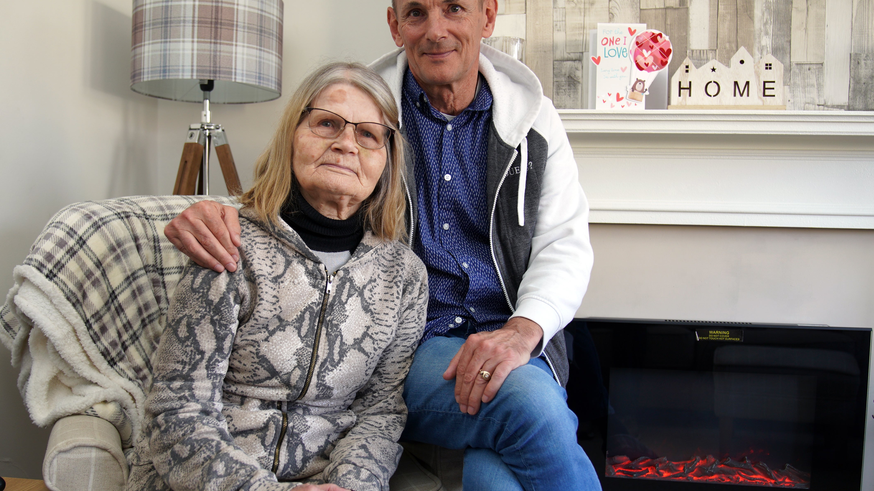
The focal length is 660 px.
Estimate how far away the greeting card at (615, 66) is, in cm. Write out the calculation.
Edges: (618, 23), (615, 109)
True size ~ 24.2 cm
Size in pixels = sqrt((618 - 615)**2 + (109 - 23)**2) = 86 px
Depth = focal length * true size / size in pixels = 660 * 24.2 / 86 = 185.7 cm
